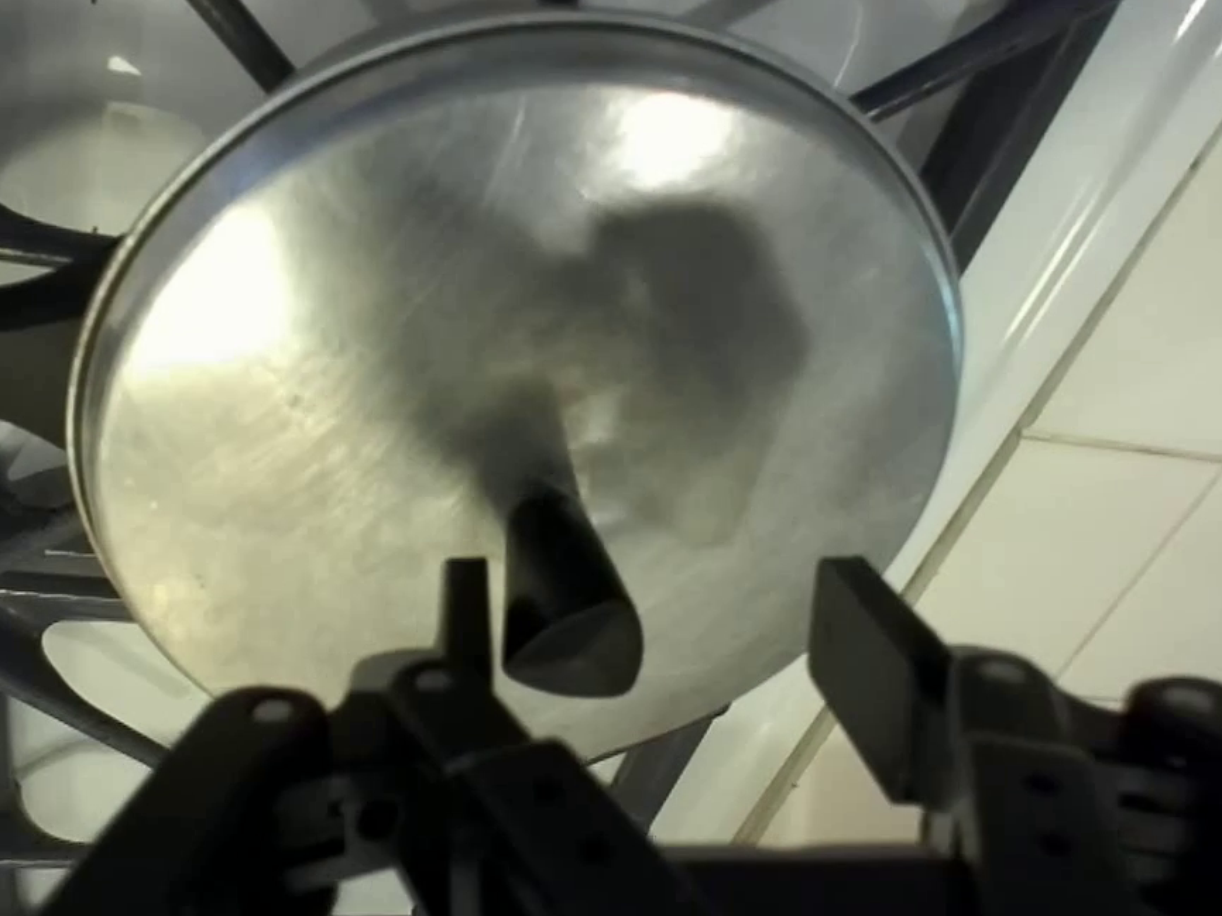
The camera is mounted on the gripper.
Q1. What's the physical length of the black knob at pixel (567, 597)? Report lengths in inches.
A1. 1.3 inches

Q2. How far would I have to move to get from the round silver metal lid at pixel (443, 381) to the black knob at pixel (567, 597) in a straight line? Report lengths in inches.
A2. 1.6 inches

